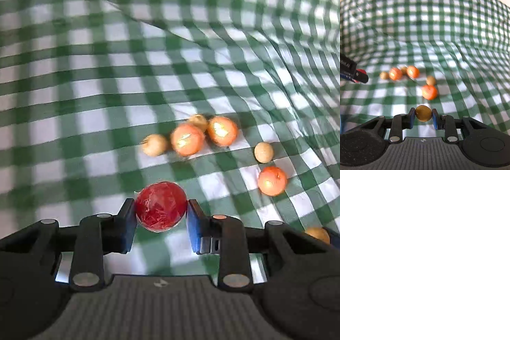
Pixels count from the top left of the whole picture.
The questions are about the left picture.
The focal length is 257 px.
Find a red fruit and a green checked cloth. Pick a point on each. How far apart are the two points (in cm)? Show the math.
Red fruit: pixel (160, 206), depth ≈ 13.2 cm
Green checked cloth: pixel (33, 86), depth ≈ 31.4 cm
Offset across the image ≈ 20.9 cm
Depth offset = 31.4 - 13.2 = 18.2 cm
Total distance = √(offset across the image² + depth offset²) = √(20.9² + 18.2²) = 27.7 cm
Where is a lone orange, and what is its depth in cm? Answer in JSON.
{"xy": [272, 180], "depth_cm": 28.4}
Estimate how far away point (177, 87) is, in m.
0.369
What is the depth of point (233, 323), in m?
0.044
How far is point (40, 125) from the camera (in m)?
0.284
